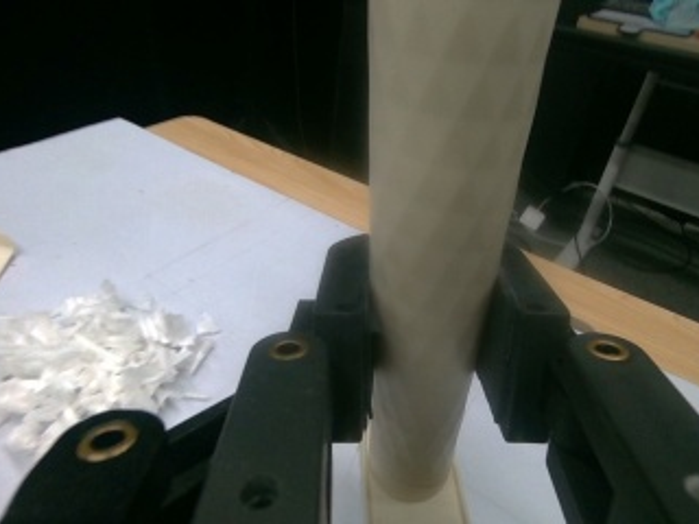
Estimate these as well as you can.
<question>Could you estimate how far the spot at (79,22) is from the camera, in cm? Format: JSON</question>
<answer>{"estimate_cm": 114.5}</answer>
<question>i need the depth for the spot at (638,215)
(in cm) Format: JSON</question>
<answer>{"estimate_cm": 169.3}</answer>
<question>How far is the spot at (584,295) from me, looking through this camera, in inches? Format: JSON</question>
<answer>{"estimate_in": 15.2}</answer>
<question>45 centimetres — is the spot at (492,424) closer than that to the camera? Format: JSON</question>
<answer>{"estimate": true}</answer>
